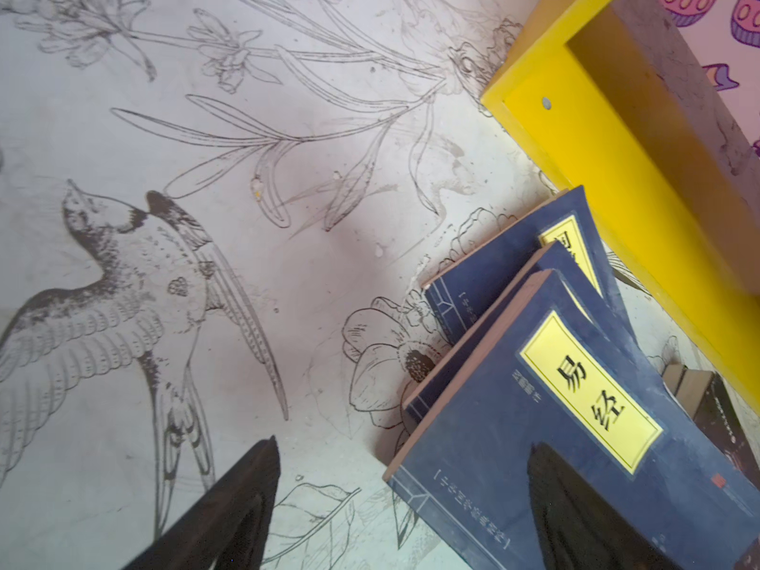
Suppose the image is mirrored across its horizontal midline. Is the yellow label at (586, 388) then left or right of centre? right
Looking at this photo directly, which side of the picture is the navy book at (548, 384) on, right or left? right
